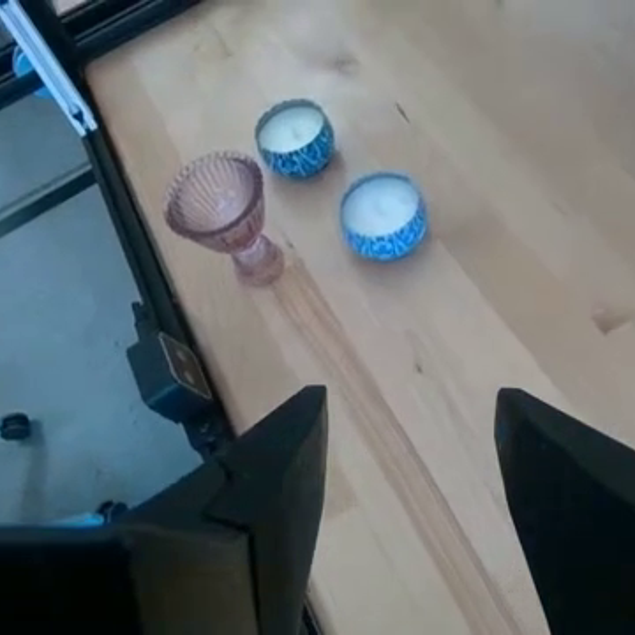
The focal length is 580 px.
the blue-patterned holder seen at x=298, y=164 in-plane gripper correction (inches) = left: 2.5 and up: 0.3
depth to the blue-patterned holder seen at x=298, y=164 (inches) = 17.8
